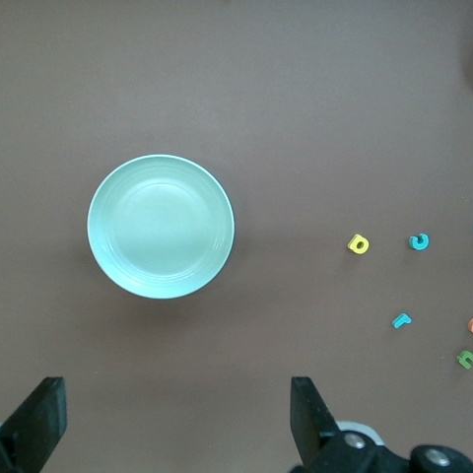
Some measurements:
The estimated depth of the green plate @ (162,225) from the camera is 535 mm.
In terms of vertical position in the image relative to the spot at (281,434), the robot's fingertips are further up.
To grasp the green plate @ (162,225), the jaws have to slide left.
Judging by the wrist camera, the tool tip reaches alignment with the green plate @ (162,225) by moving up.
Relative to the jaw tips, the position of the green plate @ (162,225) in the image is higher.
